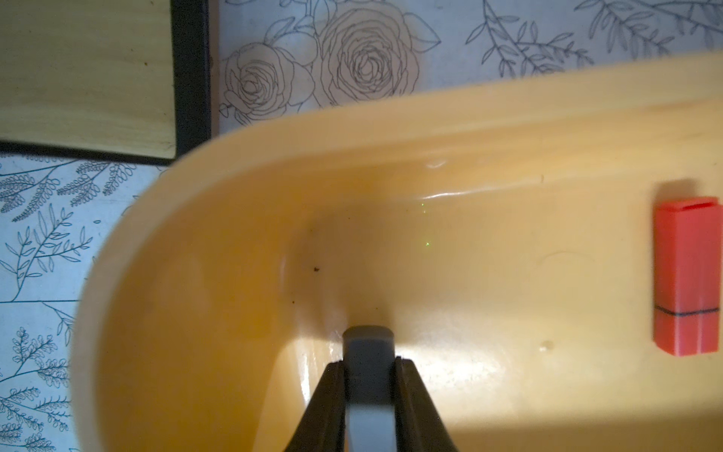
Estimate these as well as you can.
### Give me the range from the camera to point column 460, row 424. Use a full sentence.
Point column 460, row 424 has a depth from the camera of 10.9 centimetres.

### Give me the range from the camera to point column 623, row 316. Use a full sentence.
Point column 623, row 316 has a depth from the camera of 9.8 centimetres.

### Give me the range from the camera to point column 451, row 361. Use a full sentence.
Point column 451, row 361 has a depth from the camera of 10.5 centimetres.

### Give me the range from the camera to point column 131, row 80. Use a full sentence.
Point column 131, row 80 has a depth from the camera of 8.9 centimetres.

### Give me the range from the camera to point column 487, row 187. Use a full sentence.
Point column 487, row 187 has a depth from the camera of 9.4 centimetres.

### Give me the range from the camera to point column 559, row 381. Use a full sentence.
Point column 559, row 381 has a depth from the camera of 10.4 centimetres.

